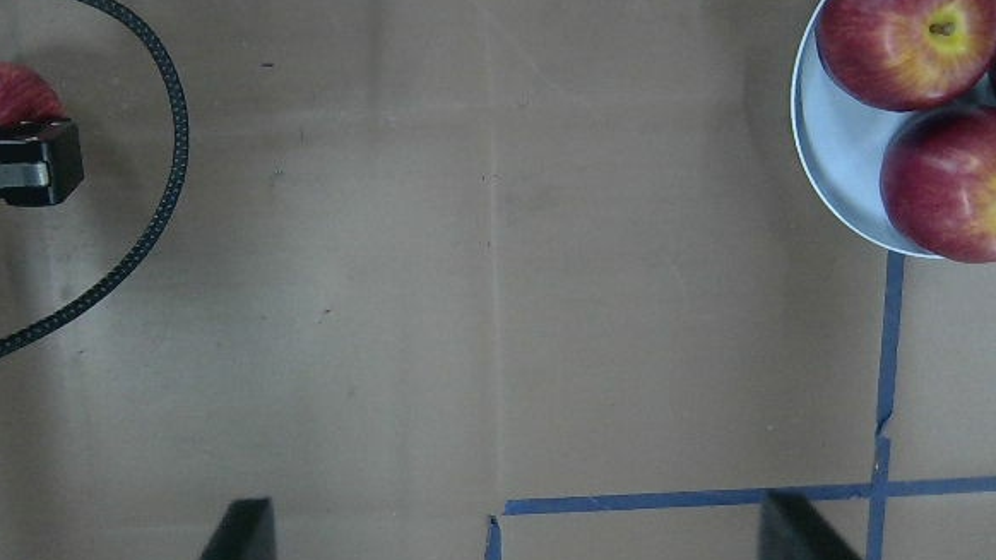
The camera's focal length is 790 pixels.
jaw tips to the darker red apple at [938, 175] forward along the tool axis (inches): 9.5
sideways alignment to the darker red apple at [938, 175] (inches; use signs: + is right): +8.9
Aim at the darker red apple at [938, 175] image vertical direction: up
